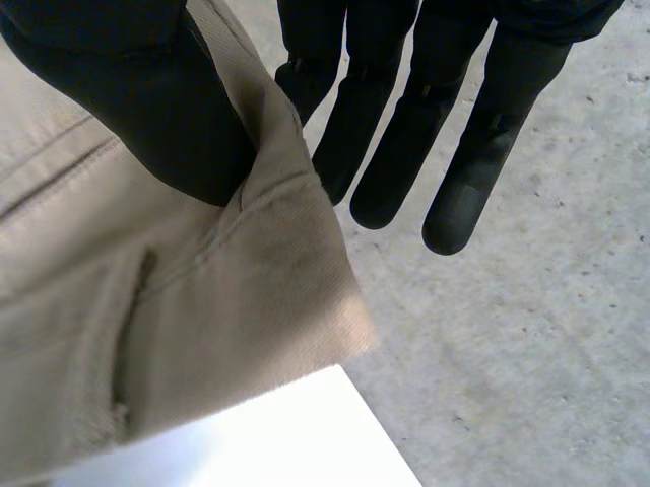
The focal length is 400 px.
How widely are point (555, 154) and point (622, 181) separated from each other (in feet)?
0.281

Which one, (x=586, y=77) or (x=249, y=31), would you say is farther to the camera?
(x=249, y=31)

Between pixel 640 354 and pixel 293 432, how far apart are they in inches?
17.48

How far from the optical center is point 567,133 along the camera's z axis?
21.03 inches

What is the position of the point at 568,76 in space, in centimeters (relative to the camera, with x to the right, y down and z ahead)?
(33.3, -22.1, 53.4)

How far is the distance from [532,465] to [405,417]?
179 mm

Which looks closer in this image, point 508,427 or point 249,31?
point 508,427

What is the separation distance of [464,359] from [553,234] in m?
0.214

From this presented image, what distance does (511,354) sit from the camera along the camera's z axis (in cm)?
55.7

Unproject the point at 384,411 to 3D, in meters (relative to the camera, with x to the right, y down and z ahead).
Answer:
(0.099, 0.270, 0.627)

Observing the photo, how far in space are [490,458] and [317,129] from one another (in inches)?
22.60

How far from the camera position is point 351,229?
2.138 ft

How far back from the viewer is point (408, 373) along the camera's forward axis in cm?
61.3

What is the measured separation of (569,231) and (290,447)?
0.448 meters

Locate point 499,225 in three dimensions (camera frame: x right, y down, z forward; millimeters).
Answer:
(252, -20, 565)

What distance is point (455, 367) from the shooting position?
1.924ft

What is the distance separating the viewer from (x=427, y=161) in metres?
0.605

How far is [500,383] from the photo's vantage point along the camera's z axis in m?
0.563

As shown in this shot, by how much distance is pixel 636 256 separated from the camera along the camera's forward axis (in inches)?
19.81

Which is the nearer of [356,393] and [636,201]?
[636,201]

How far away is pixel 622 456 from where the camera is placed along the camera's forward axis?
1.659ft
